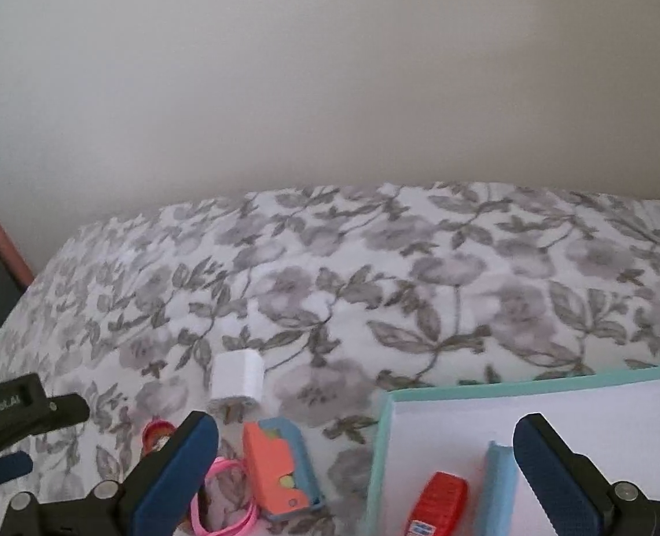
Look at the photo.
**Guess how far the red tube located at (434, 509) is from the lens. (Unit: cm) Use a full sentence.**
From the lens, the red tube located at (434, 509) is about 15.4 cm away.

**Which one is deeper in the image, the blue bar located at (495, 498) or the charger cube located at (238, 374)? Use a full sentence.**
Between the charger cube located at (238, 374) and the blue bar located at (495, 498), the one lying at greater depth is the charger cube.

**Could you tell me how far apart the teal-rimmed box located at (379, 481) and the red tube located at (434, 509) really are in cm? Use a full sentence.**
Between the teal-rimmed box located at (379, 481) and the red tube located at (434, 509), the distance is 3.6 cm.

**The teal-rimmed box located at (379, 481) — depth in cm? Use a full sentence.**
The camera depth at the teal-rimmed box located at (379, 481) is 17.4 cm.

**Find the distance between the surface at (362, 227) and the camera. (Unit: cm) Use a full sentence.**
Along the camera's viewing axis, the surface at (362, 227) is 38.9 cm out.

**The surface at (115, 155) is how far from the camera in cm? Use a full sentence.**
The surface at (115, 155) lies at roughly 60.1 cm from the camera.

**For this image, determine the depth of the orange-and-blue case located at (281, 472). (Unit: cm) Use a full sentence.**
The orange-and-blue case located at (281, 472) is at a depth of 19.5 cm.

